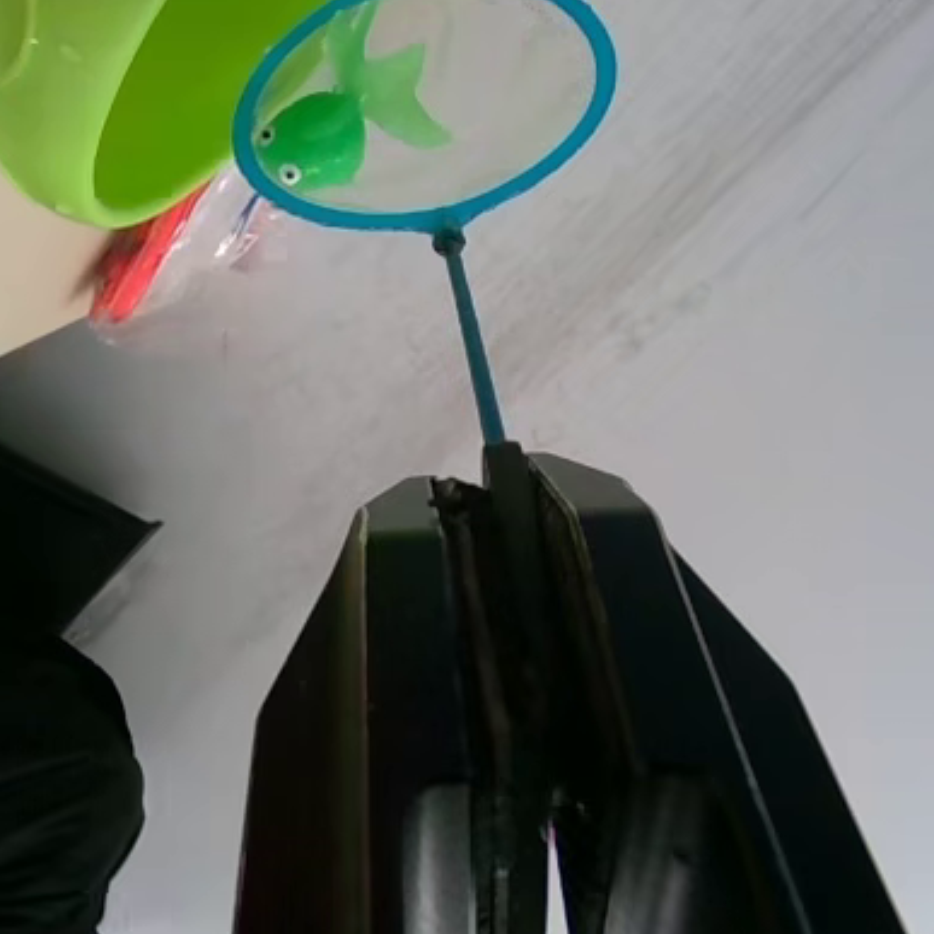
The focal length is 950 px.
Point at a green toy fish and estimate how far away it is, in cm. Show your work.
Location: (310, 148)
Endpoints: (258, 131), (422, 67)
Apparent size = sqrt((422 - 258)^2 + (131 - 67)^2) = 176 px
True size ≈ 3.2 cm
Depth = focal length * true size / apparent size = 950 * 3.2 / 176 = 17.3 cm
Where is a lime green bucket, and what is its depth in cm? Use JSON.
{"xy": [109, 73], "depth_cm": 16.1}
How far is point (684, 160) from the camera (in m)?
0.742
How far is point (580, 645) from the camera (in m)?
0.067
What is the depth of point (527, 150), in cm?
17.5
